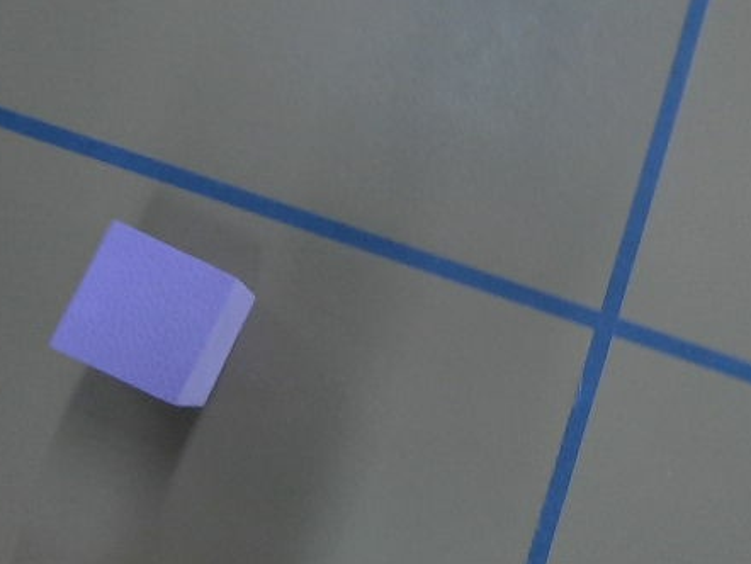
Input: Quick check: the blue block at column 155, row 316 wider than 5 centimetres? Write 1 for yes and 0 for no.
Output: 1
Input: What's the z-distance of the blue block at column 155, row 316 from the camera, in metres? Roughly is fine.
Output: roughly 0.33 metres
